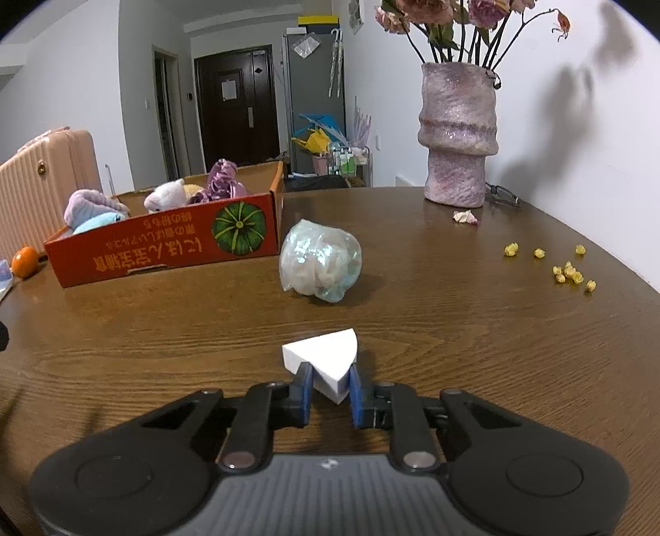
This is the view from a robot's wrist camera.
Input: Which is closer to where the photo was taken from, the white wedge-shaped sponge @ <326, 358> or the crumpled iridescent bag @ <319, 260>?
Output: The white wedge-shaped sponge.
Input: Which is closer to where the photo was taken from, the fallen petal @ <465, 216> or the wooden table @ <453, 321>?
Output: The wooden table.
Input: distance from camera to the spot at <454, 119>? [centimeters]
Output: 37.3 cm.
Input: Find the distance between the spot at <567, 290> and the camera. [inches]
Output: 9.8 in.
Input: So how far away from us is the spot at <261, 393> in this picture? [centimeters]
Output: 8.8 cm.
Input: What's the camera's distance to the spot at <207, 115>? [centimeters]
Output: 375.8 cm.
